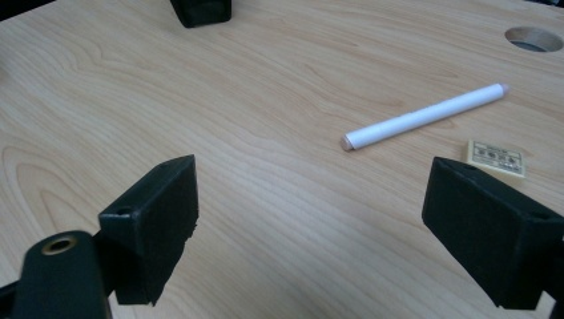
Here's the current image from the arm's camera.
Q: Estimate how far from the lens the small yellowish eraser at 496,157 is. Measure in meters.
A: Approximately 0.183 meters.
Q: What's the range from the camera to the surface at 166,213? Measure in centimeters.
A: About 7.5 centimeters from the camera.
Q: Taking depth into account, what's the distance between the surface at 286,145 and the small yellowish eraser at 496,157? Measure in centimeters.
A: roughly 13.8 centimeters
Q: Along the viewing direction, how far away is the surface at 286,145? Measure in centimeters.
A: It's roughly 21.5 centimeters from the lens.
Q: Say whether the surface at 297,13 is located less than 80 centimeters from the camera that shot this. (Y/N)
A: Y
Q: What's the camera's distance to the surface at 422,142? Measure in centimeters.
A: Roughly 21.0 centimeters.
